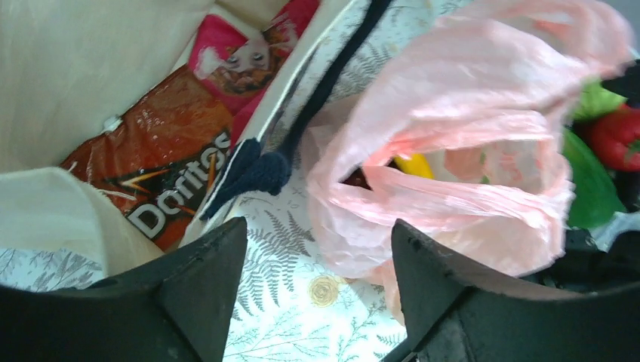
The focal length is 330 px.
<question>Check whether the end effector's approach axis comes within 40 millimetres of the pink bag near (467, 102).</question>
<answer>no</answer>
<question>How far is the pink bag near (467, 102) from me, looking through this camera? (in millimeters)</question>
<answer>181 millimetres.</answer>
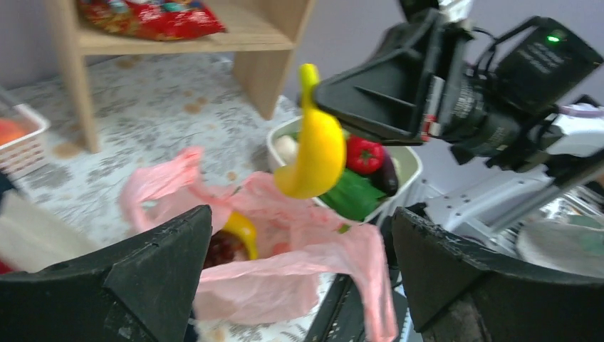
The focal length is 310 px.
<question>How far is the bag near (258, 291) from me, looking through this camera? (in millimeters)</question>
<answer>341 millimetres.</answer>
